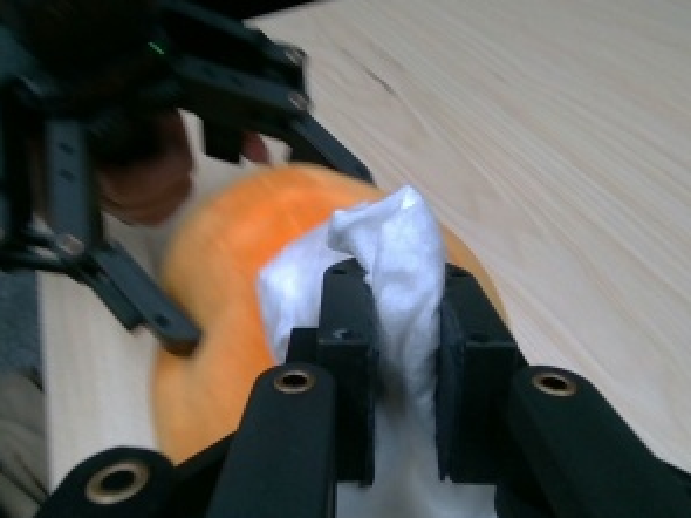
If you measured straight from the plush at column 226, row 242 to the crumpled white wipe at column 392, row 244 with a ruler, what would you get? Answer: about 0.064 meters
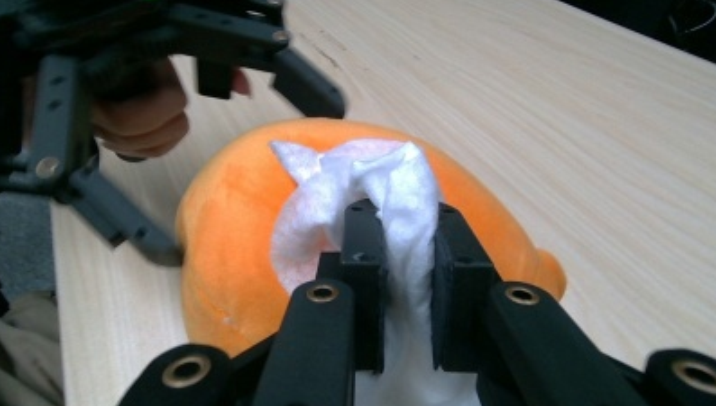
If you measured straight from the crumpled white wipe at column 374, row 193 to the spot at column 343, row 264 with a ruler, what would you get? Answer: about 0.027 meters
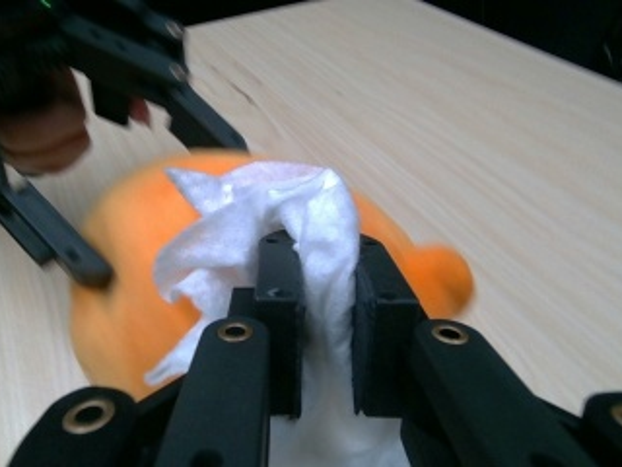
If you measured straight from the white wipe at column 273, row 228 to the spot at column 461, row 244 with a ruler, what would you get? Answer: about 0.204 meters
